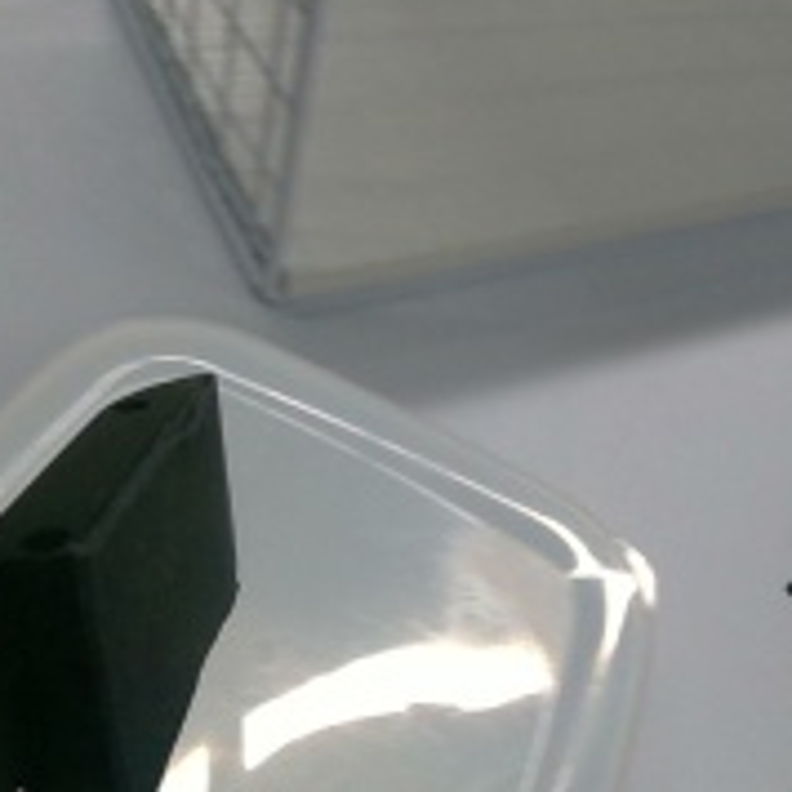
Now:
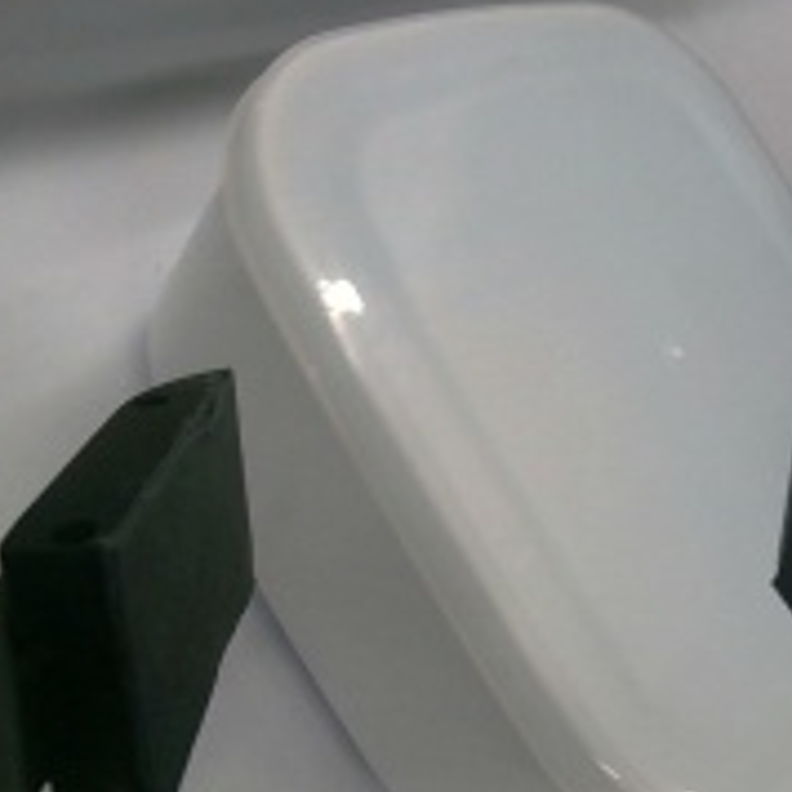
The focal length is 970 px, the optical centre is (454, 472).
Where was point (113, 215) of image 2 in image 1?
[788, 358]
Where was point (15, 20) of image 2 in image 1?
[729, 263]
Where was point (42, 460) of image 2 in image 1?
[775, 473]
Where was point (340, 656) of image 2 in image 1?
out of view
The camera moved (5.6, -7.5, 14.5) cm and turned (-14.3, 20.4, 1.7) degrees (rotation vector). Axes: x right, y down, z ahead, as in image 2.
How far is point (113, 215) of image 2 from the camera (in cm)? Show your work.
In image 1: (788, 358)
Lens distortion: small
Corrected for the turn = (788, 358) rotated by (14.3, -20.4, -1.7) degrees = (431, 106)
Parallax in x = 431 - 113 = 318 px
Pixels from centre = 431 - 454 = -23 px
Depth = (focal length · move right - pixels from centre · move ahead) / parallax = (970 · 5.6 - (-23) · 14.5) / 318 = (5432 - (-333.5)) / 318 = 5765.5 / 318 = 18.1 cm
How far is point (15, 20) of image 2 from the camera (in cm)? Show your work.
In image 1: (729, 263)
Lens distortion: small
Corrected for the turn = (729, 263) rotated by (14.3, -20.4, -1.7) degrees = (373, -3)
Parallax in x = 373 - 15 = 358 px
Pixels from centre = 373 - 454 = -81 px
Depth = (focal length · move right - pixels from centre · move ahead) / parallax = (970 · 5.6 - (-81) · 14.5) / 358 = (5432 - (-1174.5)) / 358 = 6606.5 / 358 = 18.5 cm
